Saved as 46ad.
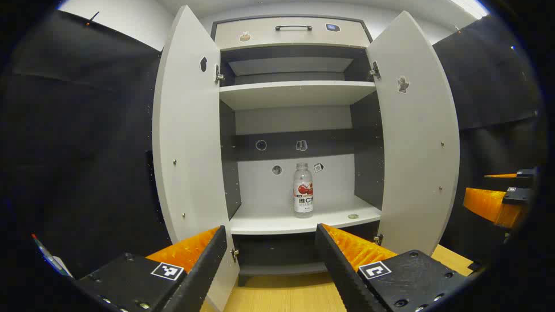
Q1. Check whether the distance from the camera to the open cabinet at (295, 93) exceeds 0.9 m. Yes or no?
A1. No.

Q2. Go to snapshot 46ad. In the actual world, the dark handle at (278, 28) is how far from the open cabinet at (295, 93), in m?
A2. The distance is about 0.240 m.

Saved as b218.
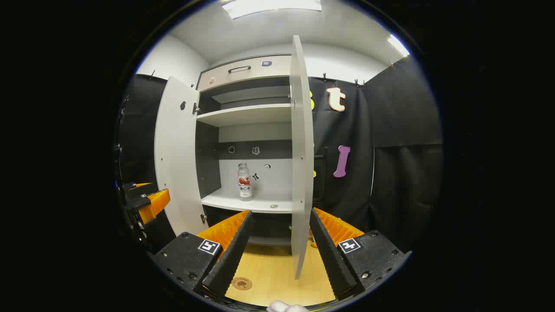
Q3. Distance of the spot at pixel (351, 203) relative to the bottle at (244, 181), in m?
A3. I'd say 0.982 m.

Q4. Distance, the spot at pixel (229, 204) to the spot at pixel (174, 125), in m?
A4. Straight line: 0.453 m.

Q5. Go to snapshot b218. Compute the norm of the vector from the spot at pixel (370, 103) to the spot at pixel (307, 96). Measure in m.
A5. They're about 1.168 m apart.

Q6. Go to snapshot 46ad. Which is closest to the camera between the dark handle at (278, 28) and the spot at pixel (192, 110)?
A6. The spot at pixel (192, 110) is nearer.

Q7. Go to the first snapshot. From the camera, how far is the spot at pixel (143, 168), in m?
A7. 0.816 m, roughly.

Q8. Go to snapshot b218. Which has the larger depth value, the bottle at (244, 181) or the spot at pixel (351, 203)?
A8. That would be the spot at pixel (351, 203).

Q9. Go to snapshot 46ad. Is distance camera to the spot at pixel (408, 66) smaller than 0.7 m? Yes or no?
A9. Yes.

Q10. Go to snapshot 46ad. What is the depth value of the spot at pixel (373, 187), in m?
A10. 0.555 m or so.

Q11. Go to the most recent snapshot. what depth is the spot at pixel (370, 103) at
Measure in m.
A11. Maybe 0.834 m.

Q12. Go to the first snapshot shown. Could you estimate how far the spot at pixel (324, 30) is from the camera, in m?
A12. Close to 0.420 m.

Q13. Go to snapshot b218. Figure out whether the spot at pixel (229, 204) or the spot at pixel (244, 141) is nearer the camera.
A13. I'd say the spot at pixel (229, 204).

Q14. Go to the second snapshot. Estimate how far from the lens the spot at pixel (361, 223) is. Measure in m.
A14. It's roughly 1.009 m from the lens.

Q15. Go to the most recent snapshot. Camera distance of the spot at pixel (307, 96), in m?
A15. 0.199 m.

